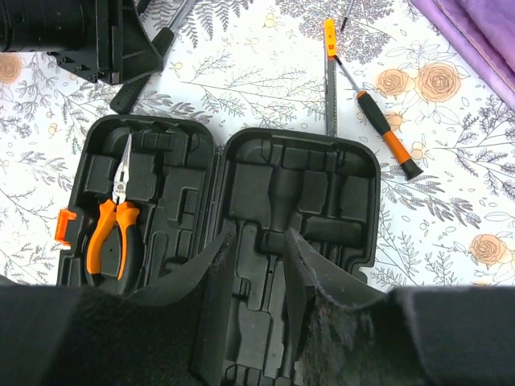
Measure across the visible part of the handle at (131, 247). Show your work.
True span ~ 2.0 cm
Opposite edges: (122, 248), (143, 247)
Span in pixels = sqrt((143 - 122)**2 + (248 - 247)**2) = 21 px
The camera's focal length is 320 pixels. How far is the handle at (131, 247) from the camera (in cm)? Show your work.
Depth = focal length * true span / span in pixels = 320 * 2.0 / 21 = 30.5 cm
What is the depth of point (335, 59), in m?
0.312
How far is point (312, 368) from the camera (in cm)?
6.9
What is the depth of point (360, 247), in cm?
27.4
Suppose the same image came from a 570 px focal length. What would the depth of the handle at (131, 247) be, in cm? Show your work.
Depth = focal length * true span / span in pixels = 570 * 2.0 / 21 = 54.3 cm
